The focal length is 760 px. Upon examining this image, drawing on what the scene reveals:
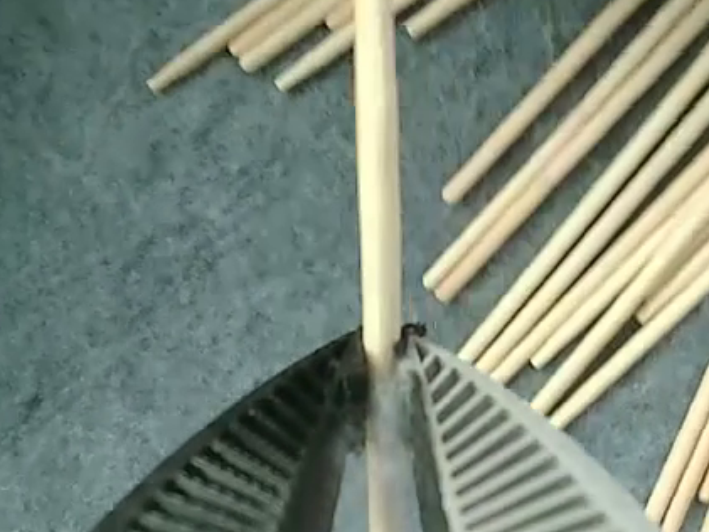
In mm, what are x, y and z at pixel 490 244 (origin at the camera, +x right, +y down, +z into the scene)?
(44, -7, 244)

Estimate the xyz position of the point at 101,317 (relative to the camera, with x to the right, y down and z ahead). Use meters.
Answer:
(-0.093, 0.019, 0.289)

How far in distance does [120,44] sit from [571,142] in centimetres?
15.6

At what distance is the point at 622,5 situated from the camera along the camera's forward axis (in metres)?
0.221

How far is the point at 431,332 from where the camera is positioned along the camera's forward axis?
258 mm

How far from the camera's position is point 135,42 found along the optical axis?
0.262 metres

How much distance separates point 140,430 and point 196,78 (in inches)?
5.22

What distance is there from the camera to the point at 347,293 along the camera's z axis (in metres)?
0.262

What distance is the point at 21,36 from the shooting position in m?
0.273

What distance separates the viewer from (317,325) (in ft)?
0.878

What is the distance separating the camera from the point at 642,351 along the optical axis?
23.9cm

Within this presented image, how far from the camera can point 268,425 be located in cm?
10.7

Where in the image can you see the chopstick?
(376, 142)

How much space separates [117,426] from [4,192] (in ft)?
0.317

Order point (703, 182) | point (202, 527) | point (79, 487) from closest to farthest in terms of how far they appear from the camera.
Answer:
point (202, 527)
point (703, 182)
point (79, 487)

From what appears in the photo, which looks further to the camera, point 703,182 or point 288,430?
point 703,182

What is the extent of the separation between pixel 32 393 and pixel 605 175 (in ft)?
0.745

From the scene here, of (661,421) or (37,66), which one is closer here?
(661,421)
